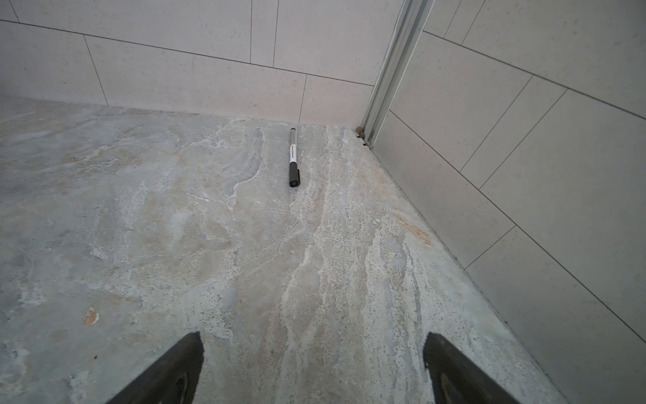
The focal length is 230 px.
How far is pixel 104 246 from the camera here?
190 millimetres

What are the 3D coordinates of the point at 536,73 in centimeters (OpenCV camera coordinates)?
(23.0, -13.5, 23.5)

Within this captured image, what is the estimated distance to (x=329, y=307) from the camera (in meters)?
0.194

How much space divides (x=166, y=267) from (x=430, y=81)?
419mm

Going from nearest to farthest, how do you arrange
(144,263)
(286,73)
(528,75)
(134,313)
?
(134,313), (144,263), (528,75), (286,73)

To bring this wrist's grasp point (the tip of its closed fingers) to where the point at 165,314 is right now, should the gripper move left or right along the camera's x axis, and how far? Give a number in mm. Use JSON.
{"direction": "left", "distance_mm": 106}

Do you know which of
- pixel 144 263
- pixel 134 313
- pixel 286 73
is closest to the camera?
pixel 134 313

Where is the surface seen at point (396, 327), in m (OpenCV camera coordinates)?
(0.071, 0.092, 0.194)

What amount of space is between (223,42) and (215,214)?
0.883ft

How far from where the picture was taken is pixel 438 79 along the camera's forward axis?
1.120 ft

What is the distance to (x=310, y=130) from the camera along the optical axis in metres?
0.433

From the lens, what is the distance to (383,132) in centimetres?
45.0

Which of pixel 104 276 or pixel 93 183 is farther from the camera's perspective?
pixel 93 183

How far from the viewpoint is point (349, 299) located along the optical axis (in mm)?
203

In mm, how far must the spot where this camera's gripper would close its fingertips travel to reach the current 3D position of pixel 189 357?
46

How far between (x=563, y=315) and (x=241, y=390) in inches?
11.68

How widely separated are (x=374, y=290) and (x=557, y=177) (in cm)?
20.8

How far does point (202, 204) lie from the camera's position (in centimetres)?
24.3

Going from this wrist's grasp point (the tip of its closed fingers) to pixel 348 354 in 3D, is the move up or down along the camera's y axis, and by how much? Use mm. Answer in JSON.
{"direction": "down", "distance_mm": 50}

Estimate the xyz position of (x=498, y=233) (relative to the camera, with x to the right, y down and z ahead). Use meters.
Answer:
(0.220, 0.023, 0.269)

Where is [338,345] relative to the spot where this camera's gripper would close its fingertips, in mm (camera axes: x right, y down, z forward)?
(20, 45, 80)

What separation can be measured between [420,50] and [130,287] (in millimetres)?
476

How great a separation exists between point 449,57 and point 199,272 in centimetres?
40.9

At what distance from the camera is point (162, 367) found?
0.072 m

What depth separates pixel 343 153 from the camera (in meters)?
0.394

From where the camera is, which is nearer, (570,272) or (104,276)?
(104,276)
